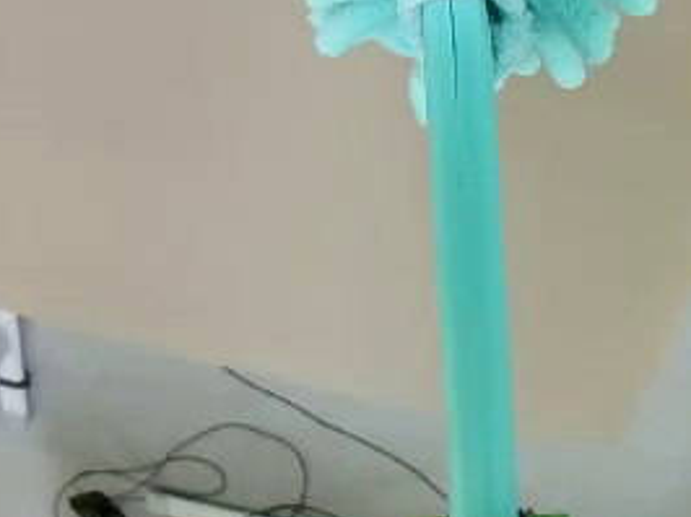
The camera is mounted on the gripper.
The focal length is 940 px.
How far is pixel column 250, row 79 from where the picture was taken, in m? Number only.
0.472
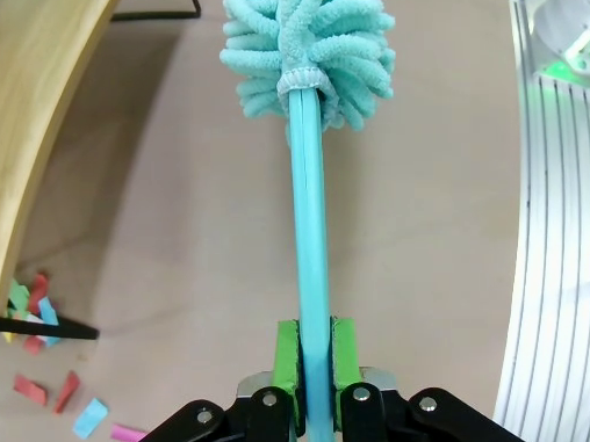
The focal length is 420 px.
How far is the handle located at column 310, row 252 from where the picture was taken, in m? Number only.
0.131
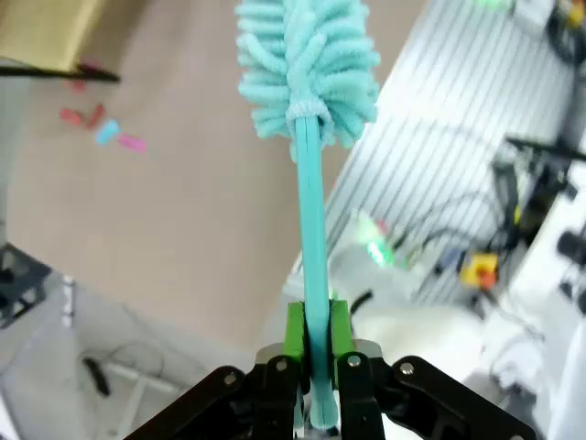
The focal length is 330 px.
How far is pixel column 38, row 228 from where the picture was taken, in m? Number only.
0.521
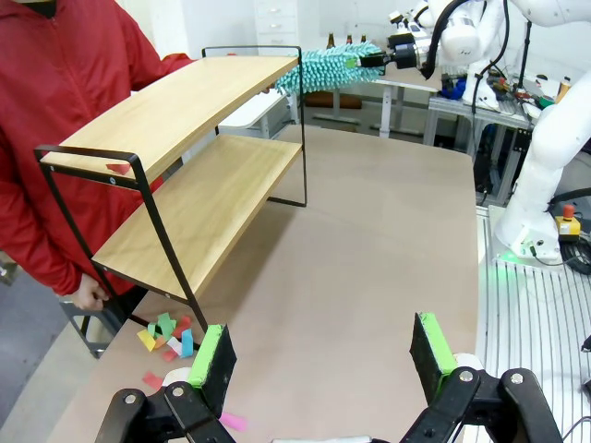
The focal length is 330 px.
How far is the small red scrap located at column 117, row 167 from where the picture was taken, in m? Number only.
0.282
